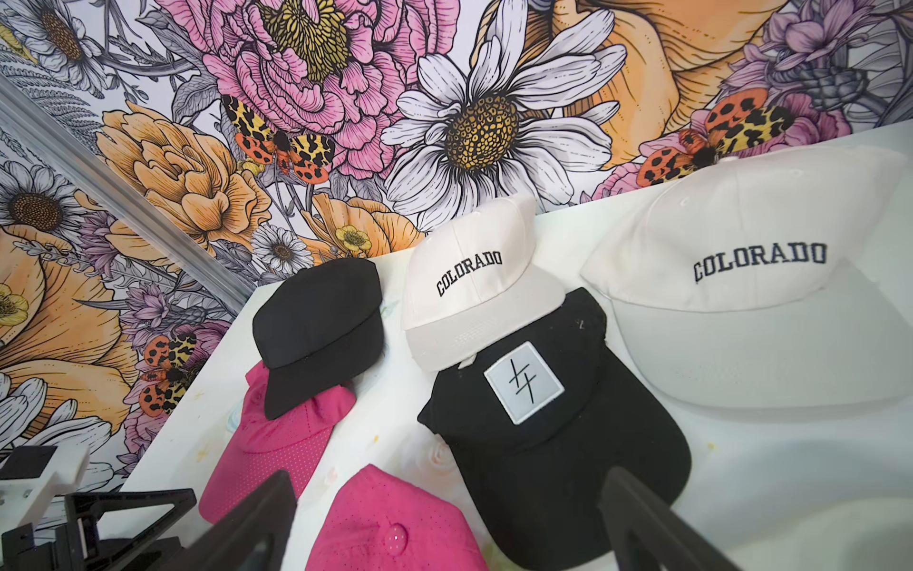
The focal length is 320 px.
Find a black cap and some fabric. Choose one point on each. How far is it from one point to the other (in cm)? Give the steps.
Black cap: pixel (534, 467), depth ≈ 25.0 cm
Fabric: pixel (391, 526), depth ≈ 21.3 cm
Difference across the image ≈ 10.7 cm
Depth difference = 25.0 − 21.3 = 3.7 cm
Straight-line distance = √(difference across the image² + depth difference²) = √(10.7² + 3.7²) = 11.3 cm
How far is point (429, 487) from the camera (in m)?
0.295
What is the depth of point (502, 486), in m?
0.257
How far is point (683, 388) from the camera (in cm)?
25.2
